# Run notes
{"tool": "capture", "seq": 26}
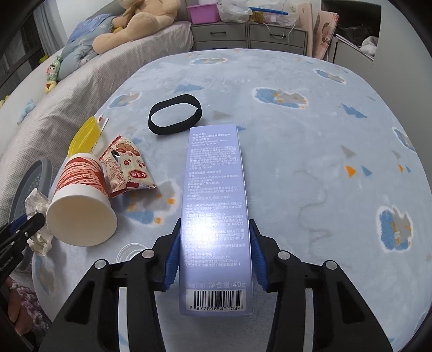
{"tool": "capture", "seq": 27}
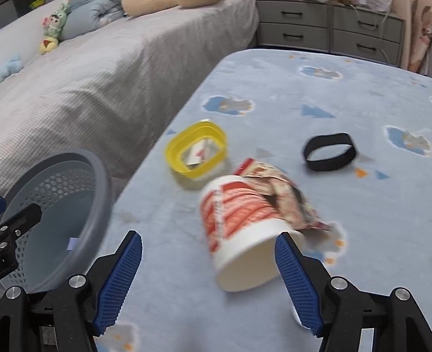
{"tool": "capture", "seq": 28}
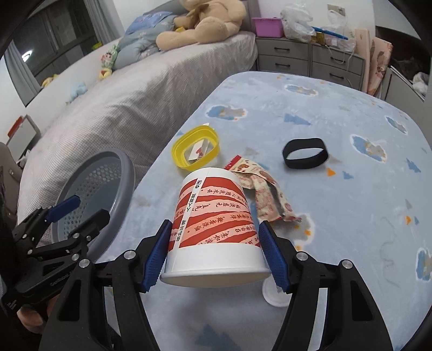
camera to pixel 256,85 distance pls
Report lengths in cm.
37.9 centimeters
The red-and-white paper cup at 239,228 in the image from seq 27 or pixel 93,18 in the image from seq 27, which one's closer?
the red-and-white paper cup at 239,228 in the image from seq 27
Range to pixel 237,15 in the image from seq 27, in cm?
101.1 centimeters
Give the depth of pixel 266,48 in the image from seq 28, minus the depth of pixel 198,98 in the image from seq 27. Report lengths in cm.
59.6 centimeters
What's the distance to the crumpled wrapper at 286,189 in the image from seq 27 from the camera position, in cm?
20.4 centimeters
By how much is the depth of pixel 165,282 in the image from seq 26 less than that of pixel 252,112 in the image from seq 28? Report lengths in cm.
23.9 centimeters
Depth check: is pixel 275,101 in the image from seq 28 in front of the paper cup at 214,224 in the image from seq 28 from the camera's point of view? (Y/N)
N
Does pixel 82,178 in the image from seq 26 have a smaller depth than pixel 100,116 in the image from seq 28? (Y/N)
Y
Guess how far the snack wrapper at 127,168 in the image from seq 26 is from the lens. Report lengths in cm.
13.8 centimeters
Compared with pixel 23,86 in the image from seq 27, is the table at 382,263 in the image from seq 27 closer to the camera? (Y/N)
Y
